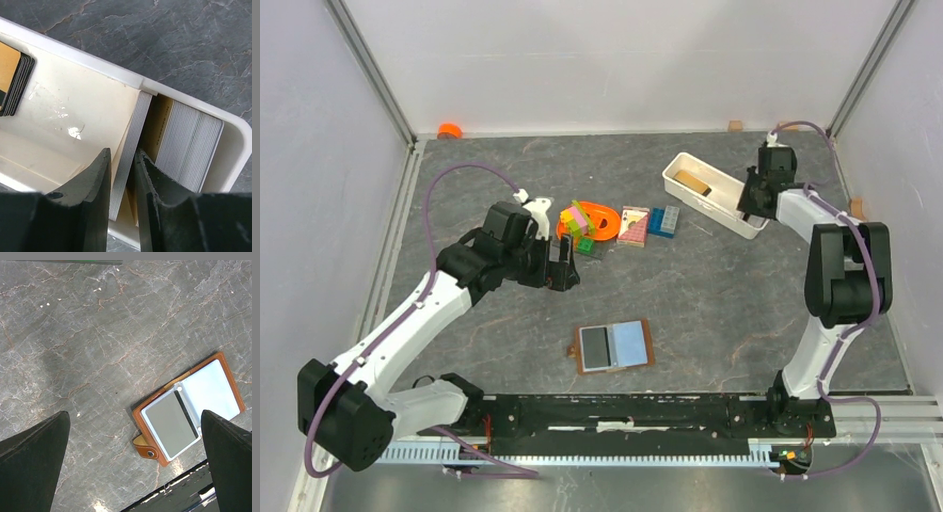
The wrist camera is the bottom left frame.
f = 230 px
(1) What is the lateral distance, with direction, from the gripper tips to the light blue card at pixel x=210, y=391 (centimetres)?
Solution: From here, 10.7 centimetres right.
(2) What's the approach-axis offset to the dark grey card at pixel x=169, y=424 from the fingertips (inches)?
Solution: The dark grey card at pixel x=169, y=424 is 3.0 inches ahead.
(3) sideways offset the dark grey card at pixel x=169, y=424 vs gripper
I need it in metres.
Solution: 0.047 metres right or so.
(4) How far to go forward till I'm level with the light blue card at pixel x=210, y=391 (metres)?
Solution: 0.119 metres more.
